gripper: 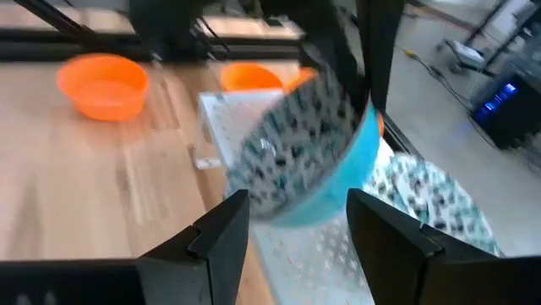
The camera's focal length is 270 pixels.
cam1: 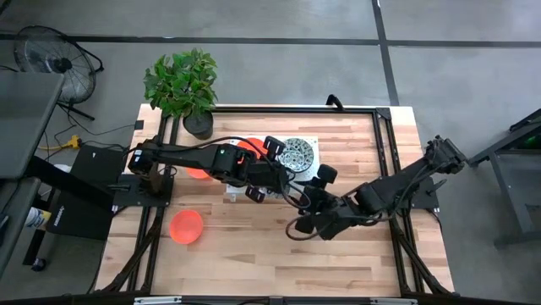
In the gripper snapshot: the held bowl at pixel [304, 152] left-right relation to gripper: right
